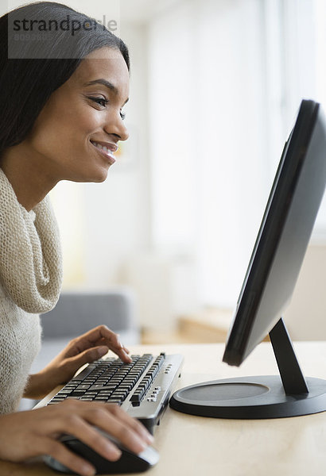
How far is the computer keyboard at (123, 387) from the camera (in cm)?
88.9
